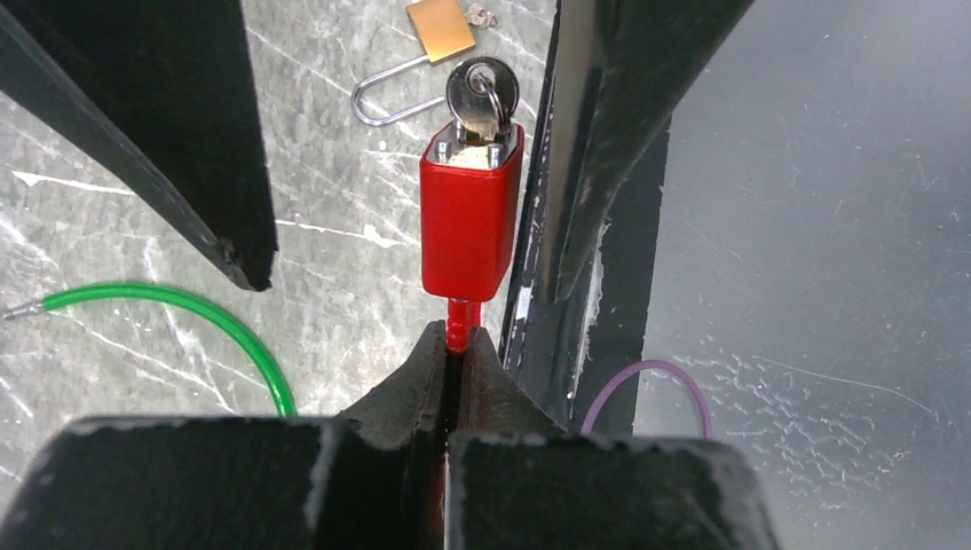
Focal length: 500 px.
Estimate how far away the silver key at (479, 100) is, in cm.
9.9
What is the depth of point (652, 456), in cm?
3.4
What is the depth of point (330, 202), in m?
0.435
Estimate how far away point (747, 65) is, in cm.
48.0
